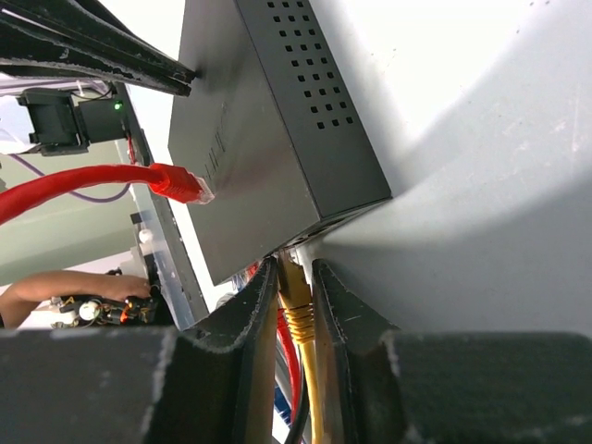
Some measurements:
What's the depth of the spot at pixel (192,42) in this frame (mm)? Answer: 137
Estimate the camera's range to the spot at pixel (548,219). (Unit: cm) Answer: 6.5
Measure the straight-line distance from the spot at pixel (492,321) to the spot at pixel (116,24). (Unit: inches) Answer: 6.1
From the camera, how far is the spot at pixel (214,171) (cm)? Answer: 15.9
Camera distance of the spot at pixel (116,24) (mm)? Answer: 131
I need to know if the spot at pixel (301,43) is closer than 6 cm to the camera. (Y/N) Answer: N
